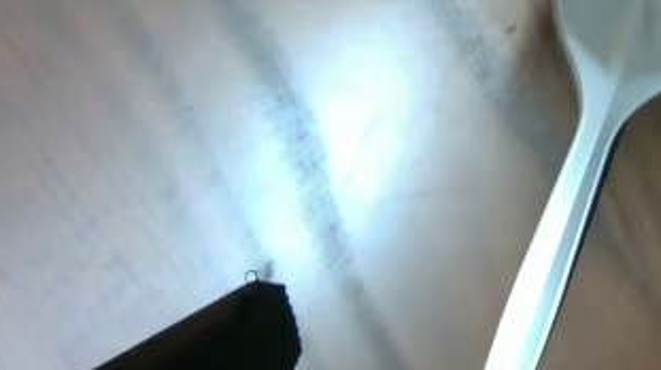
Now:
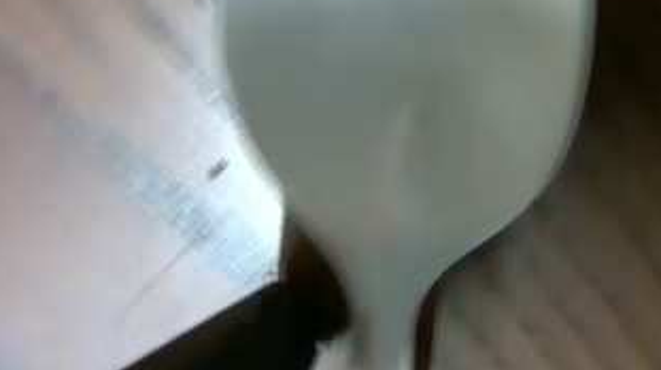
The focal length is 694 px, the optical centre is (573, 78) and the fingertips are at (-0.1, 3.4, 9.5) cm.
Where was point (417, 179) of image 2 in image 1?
[639, 41]
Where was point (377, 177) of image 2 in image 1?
[617, 37]
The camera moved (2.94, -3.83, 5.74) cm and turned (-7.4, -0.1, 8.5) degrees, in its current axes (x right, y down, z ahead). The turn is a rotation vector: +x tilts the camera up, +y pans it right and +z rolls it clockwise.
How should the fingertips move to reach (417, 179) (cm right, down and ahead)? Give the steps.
Match in image 1: (639, 41)
Lens distortion: small
Corrected for the turn = (639, 41) rotated by (7.4, 0.1, -8.5) degrees = (628, -59)
Parallax in y = -59 - 179 = -238 px
Pixels from centre = -59 - 78 = -137 px
Depth = (focal length · move down - pixels from centre · move ahead) / parallax = (694 · (-3.83) - (-137) · 5.74) / (-238) = (-2658.02 - (-786.38)) / (-238) = -1871.64 / (-238) = 7.9 cm
Right of the camera = (x - centre x) · depth / focal length = (417 - 573) · 7.9 / 694 = -1.8 cm
Down from the camera = (y - centre y) · depth / focal length = (179 - 78) · 7.9 / 694 = 1.1 cm
Offset = (right, down, depth) - fingertips = (-1.8, 1.1, 7.9) - (-0.1, 3.4, 9.5) = (-1.7, -2.3, -1.6) cm
If I closed now, would that point be between the fingertips? no
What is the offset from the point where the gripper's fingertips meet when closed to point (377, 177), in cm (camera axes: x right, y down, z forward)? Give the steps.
Match in image 1: (617, 37)
Lens distortion: small
Corrected for the turn = (617, 37) rotated by (7.4, 0.1, -8.5) degrees = (606, -60)
Parallax in y = -60 - 177 = -237 px
Pixels from centre = -60 - 78 = -138 px
Depth = (focal length · move down - pixels from centre · move ahead) / parallax = (694 · (-3.83) - (-138) · 5.74) / (-237) = (-2658.02 - (-792.12)) / (-237) = -1865.9 / (-237) = 7.9 cm
Right of the camera = (x - centre x) · depth / focal length = (377 - 573) · 7.9 / 694 = -2.2 cm
Down from the camera = (y - centre y) · depth / focal length = (177 - 78) · 7.9 / 694 = 1.1 cm
Offset = (right, down, depth) - fingertips = (-2.2, 1.1, 7.9) - (-0.1, 3.4, 9.5) = (-2.1, -2.3, -1.6) cm
If I closed now, would that point be between the fingertips? no
